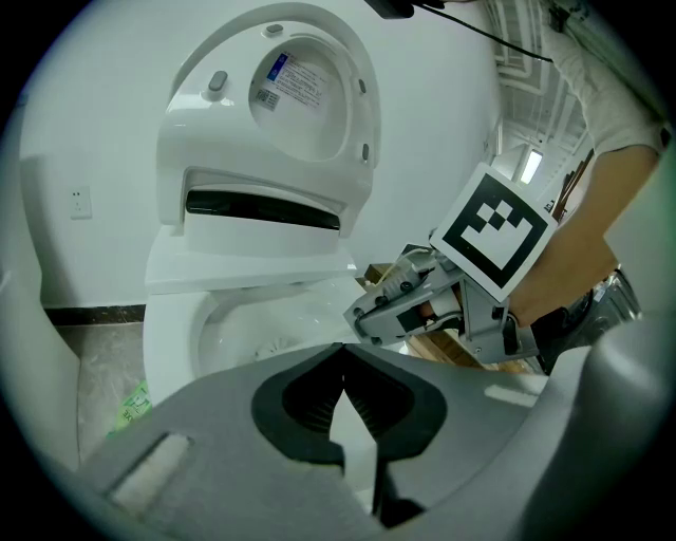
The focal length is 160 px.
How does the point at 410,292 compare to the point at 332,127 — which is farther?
the point at 332,127

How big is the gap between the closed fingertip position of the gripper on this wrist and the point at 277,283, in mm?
205

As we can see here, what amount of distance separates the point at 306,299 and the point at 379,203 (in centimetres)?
62.7

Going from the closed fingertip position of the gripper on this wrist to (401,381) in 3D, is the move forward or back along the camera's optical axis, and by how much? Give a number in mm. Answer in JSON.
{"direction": "back", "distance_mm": 53}

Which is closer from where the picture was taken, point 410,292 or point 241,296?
point 410,292

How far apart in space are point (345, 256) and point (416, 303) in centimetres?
29.4

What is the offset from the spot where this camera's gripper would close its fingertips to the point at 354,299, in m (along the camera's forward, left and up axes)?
(0.242, -0.026, -0.018)

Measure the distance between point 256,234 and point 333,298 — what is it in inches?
8.44

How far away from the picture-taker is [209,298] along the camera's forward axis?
199mm

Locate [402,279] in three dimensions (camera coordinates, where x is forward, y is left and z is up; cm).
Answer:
(15.4, -6.4, -1.2)

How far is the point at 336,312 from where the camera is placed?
0.369 meters

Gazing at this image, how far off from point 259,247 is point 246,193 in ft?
0.304

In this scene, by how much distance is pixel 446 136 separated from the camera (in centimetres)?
71.2

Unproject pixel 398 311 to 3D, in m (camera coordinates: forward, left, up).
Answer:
(0.134, -0.053, -0.038)

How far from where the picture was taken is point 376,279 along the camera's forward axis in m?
1.022

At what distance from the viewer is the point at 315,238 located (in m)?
0.322

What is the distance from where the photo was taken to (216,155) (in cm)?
15.3

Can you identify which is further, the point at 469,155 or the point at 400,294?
the point at 469,155

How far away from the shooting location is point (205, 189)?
0.603 feet

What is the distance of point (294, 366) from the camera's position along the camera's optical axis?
0.233ft

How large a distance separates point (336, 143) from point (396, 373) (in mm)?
380

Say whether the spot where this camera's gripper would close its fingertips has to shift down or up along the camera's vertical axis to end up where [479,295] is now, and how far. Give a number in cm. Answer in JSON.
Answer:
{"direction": "up", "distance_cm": 3.5}

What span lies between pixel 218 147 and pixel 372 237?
0.834 metres

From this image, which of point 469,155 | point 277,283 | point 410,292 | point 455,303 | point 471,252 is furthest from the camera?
point 469,155

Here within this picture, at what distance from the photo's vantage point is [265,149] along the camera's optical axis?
187 mm

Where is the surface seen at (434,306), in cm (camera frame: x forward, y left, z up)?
(11.6, -7.8, -3.2)

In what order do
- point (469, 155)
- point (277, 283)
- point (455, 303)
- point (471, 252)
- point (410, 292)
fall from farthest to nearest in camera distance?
1. point (469, 155)
2. point (277, 283)
3. point (410, 292)
4. point (455, 303)
5. point (471, 252)
